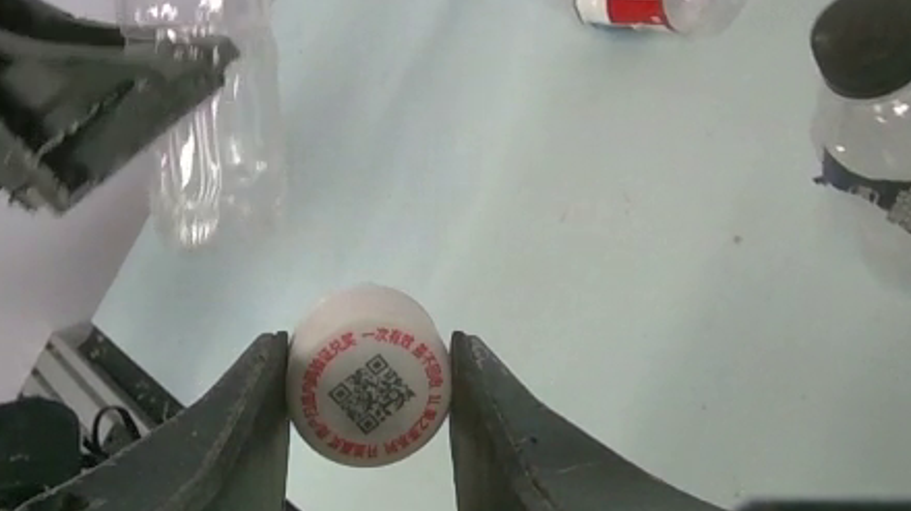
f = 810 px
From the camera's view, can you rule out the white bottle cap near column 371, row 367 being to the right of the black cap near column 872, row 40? yes
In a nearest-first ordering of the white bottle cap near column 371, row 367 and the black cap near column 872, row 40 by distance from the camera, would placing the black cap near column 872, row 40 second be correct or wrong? correct
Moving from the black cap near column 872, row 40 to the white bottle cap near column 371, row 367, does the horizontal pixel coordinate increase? no
